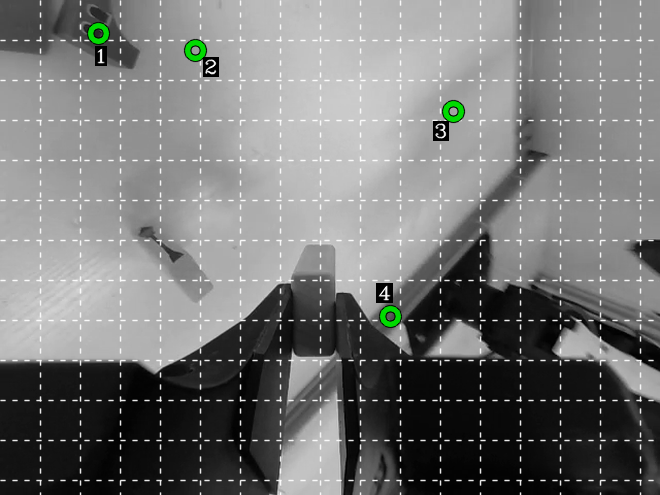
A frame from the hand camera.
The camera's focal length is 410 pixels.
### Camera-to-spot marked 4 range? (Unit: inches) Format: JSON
{"result_in": 19.7}

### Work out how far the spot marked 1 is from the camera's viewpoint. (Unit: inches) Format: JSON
{"result_in": 7.2}

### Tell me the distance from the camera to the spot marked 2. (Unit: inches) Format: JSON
{"result_in": 9.5}

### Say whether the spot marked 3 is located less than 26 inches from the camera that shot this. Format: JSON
{"result": true}

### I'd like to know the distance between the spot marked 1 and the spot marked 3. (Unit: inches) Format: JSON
{"result_in": 14.4}

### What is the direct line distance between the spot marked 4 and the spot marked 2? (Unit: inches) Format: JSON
{"result_in": 14.3}

